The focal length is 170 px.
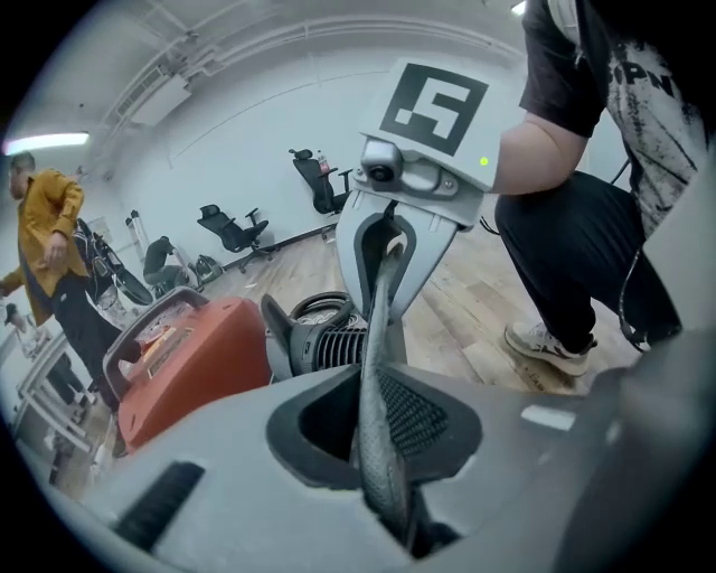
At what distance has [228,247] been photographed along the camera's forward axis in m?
1.826

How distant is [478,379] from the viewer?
0.377m

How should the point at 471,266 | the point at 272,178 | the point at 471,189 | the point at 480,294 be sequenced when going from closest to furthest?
the point at 471,189 < the point at 480,294 < the point at 471,266 < the point at 272,178

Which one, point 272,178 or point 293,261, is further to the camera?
point 272,178

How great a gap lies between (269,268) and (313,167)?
1.283 metres

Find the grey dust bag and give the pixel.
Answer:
(375, 336)

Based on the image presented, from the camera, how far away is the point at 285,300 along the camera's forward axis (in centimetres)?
101.0

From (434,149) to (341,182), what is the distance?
241.2cm

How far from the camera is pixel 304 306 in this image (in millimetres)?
765

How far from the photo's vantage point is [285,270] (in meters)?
1.498

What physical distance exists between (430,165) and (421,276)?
0.269ft

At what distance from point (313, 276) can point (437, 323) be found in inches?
35.79

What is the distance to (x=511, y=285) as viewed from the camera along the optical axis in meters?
0.616

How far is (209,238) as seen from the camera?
2.100m

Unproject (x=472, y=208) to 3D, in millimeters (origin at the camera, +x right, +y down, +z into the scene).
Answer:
(78, -54, 103)

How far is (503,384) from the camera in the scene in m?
0.337

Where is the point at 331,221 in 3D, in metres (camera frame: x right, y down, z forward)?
(-0.482, -0.939, 2.396)

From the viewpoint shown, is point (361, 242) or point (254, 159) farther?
point (254, 159)
